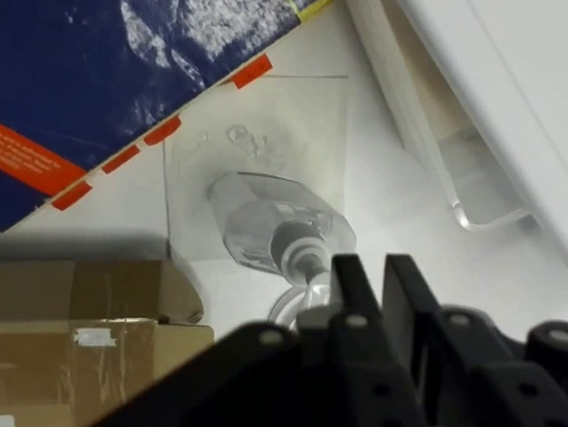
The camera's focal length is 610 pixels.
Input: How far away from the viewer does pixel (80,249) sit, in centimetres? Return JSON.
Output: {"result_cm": 40.8}
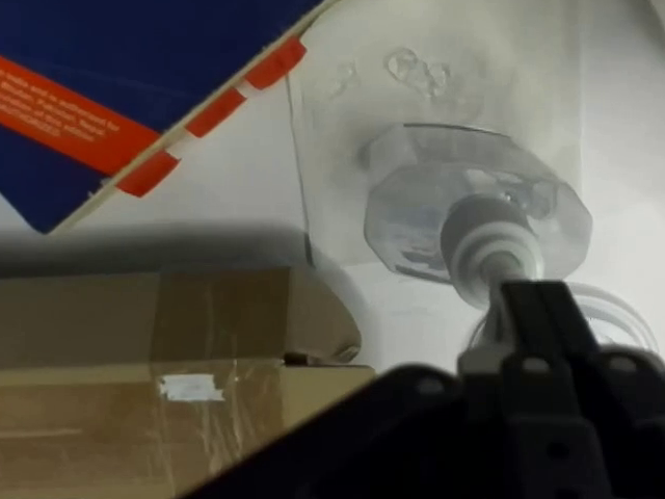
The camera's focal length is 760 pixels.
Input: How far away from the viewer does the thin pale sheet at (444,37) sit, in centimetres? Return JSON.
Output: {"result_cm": 32.0}
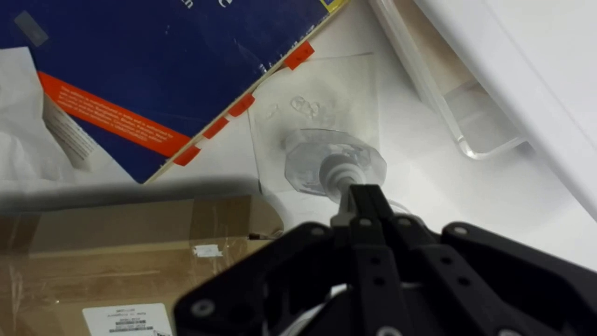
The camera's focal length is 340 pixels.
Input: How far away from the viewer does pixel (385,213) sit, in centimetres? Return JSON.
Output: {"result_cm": 13.7}
